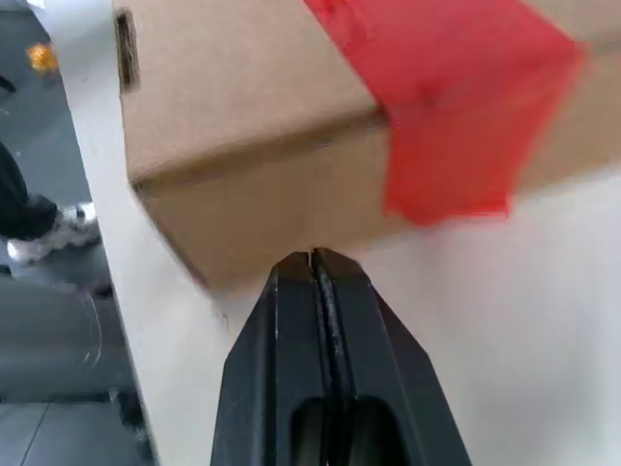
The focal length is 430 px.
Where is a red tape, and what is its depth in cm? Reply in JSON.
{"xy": [438, 92], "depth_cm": 9.3}
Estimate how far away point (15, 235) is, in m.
0.890
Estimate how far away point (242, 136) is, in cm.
9.4
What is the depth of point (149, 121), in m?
0.100
